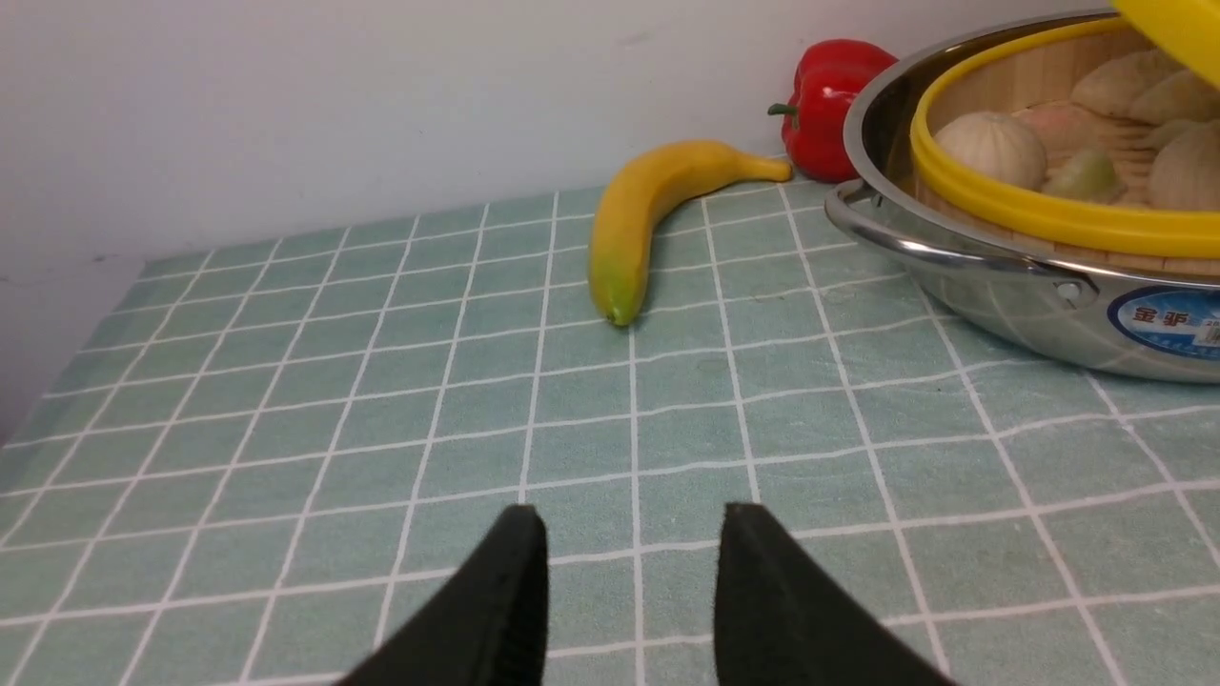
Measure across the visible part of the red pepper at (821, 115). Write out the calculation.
Actual size ~ 7.7 cm
Endpoints: (802, 171), (848, 39)
Size in the image = sqrt((848 - 802)**2 + (171 - 39)**2) = 140 px
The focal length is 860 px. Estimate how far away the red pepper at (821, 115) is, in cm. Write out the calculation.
Distance = focal length * actual size / size in the image = 860 * 7.7 / 140 = 47.3 cm
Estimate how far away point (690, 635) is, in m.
0.283
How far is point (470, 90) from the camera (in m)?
0.515
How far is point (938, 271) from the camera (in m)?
0.330
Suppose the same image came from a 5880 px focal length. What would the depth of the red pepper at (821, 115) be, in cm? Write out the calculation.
Distance = focal length * actual size / size in the image = 5880 * 7.7 / 140 = 323.4 cm
